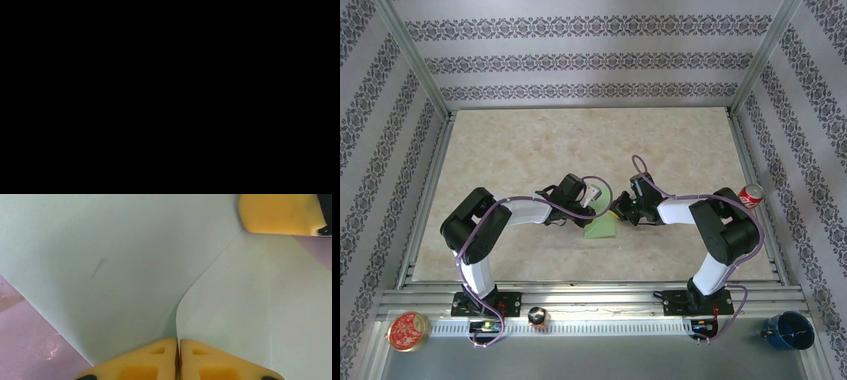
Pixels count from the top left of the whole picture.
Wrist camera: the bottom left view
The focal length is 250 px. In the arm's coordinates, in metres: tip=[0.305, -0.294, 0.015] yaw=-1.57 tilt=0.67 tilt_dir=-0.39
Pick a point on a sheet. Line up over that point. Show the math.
Sheet: pixel (106, 222)
Where the gripper would land: (177, 350)
Gap right in the picture ≈ -0.029 m
Gap up in the picture ≈ 0.049 m
Picture right, in the arm's axes = (cos(yaw), sin(yaw)) = (cos(-1.57), sin(-1.57)) = (0.001, -1.000)
Picture up, in the arm's axes = (-sin(yaw), cos(yaw)) = (1.000, 0.001)
Move = gap right × picture right + gap up × picture up = -0.029 × (0.001, -1.000) + 0.049 × (1.000, 0.001) = (0.049, 0.029) m
Target = tip + move = (0.305, -0.294) + (0.049, 0.029) = (0.354, -0.265) m
Length of the move = √(0.049² + 0.029²) = 0.057 m
Lined up before the move (within 0.02 m)? 0.057 ≥ 0.02, so no
